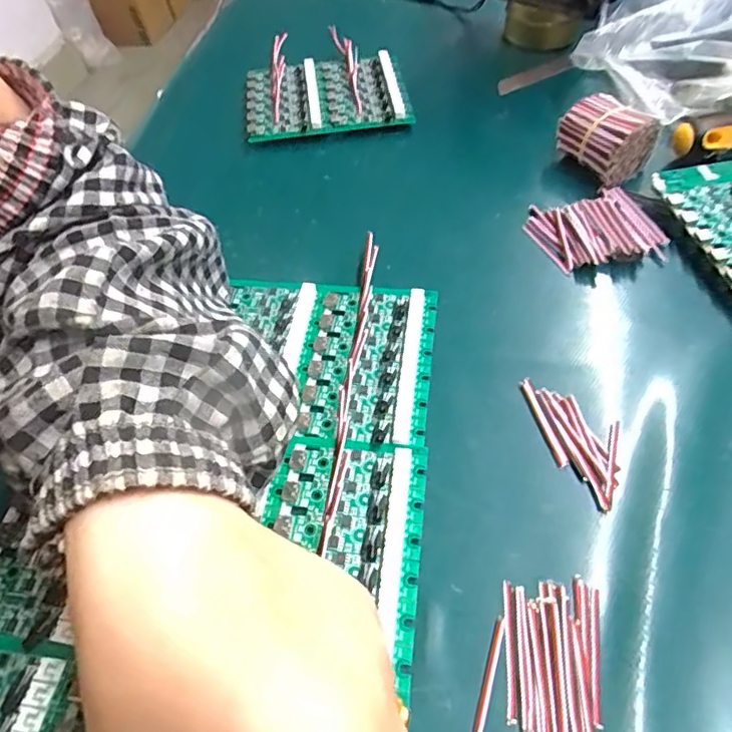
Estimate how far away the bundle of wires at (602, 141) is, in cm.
36.7
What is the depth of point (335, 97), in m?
0.44
